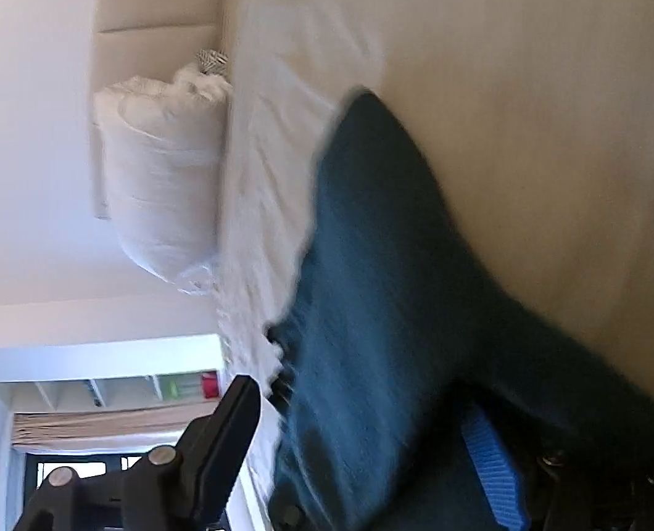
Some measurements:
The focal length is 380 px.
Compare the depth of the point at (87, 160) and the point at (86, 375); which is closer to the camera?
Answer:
the point at (87, 160)
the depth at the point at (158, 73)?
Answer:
about 1.62 meters
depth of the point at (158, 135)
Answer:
about 1.10 meters
